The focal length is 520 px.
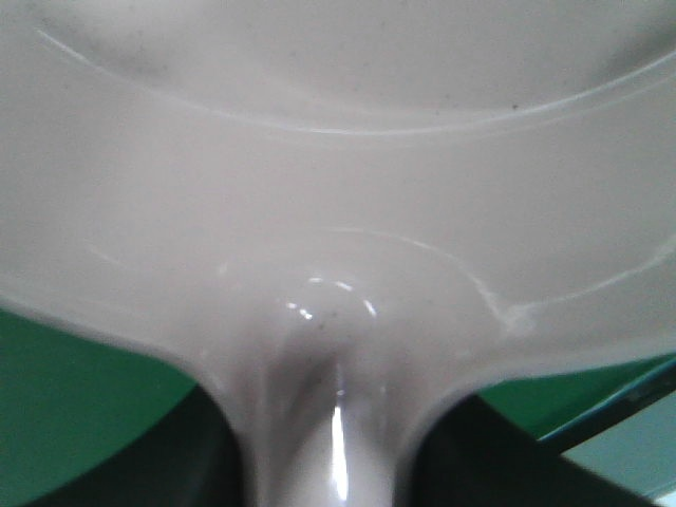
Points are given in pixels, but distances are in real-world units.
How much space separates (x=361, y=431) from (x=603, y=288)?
61 mm

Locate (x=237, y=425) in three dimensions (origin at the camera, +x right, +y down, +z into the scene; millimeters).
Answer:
(-14, 33, 87)

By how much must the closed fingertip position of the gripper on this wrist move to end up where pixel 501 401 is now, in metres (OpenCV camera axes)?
(0.070, 0.038, 0.087)

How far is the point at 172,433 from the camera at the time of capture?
7.5cm

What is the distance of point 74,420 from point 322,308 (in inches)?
8.10

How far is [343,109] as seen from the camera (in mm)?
123

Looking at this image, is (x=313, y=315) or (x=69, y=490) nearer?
(x=69, y=490)

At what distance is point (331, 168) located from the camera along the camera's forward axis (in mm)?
123

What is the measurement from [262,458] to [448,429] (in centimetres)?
2.6

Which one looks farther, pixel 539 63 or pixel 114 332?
pixel 114 332

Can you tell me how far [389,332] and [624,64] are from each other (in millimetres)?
78

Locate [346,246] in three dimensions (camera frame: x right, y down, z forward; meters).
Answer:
(0.005, 0.004, 0.116)

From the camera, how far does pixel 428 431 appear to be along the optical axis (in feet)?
0.250

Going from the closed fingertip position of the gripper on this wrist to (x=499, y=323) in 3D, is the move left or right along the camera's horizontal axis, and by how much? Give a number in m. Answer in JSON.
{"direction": "right", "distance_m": 0.036}

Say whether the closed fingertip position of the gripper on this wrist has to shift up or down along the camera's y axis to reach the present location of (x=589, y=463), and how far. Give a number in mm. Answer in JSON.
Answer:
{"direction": "down", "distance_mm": 72}

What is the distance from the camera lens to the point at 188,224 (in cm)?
11.5

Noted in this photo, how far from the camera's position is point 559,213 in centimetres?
11.2

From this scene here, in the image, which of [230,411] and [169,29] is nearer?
[230,411]

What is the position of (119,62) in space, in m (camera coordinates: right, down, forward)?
(-0.047, -0.039, 0.121)

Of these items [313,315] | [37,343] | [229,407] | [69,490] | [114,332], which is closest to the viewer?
[69,490]

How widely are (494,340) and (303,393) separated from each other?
0.150 ft

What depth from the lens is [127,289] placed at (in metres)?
0.115

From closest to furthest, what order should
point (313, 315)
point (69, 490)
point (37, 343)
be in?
point (69, 490) → point (313, 315) → point (37, 343)

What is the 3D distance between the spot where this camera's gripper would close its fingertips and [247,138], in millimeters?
55

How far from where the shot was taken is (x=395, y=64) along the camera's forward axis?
11.9 cm

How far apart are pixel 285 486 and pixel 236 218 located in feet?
0.218

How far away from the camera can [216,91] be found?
12.3 cm
